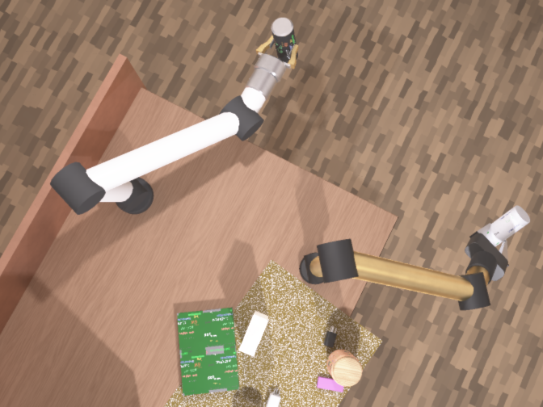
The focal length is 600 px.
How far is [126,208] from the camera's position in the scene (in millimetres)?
1483

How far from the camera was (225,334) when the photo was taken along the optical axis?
5.041 ft

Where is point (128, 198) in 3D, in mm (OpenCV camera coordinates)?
(-343, -13, 1468)

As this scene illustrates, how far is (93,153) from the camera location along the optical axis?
1.56 metres

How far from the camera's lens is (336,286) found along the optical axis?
1.58 m

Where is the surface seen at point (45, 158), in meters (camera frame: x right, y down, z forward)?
(-0.859, -0.171, 2.350)

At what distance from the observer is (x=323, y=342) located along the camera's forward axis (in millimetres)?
1559

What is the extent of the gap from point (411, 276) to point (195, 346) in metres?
0.66

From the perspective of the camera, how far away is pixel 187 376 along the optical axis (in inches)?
59.95

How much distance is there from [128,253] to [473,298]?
34.53 inches

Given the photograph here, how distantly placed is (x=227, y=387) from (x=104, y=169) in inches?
24.96

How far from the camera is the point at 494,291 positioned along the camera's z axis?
2.29 meters

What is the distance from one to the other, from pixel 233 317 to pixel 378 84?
1.26 meters

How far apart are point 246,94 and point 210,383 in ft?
2.36

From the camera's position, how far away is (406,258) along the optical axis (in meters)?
2.30

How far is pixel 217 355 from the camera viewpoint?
1530 mm

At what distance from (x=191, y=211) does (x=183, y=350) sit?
0.36 m

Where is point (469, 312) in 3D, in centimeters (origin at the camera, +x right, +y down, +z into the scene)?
(76.2, 41.8, 227.8)
